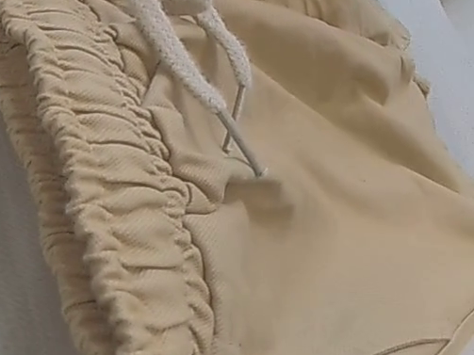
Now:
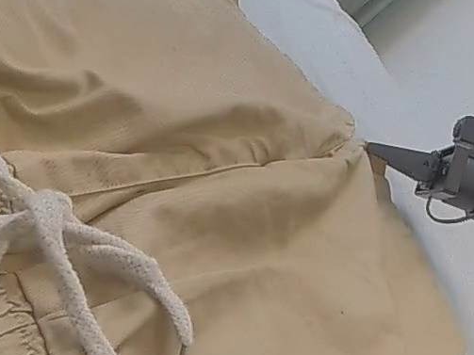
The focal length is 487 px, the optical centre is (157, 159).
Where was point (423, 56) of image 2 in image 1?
out of view
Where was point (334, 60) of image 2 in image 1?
out of view
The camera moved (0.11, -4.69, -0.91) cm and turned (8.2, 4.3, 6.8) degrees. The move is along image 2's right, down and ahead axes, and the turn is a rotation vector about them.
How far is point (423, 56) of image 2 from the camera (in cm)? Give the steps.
In image 1: out of view, so can't triangulate
Depth by eye ≈ 191.5 cm
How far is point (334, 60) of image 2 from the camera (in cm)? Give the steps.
In image 1: out of view, so can't triangulate
Depth by eye ≈ 75.1 cm
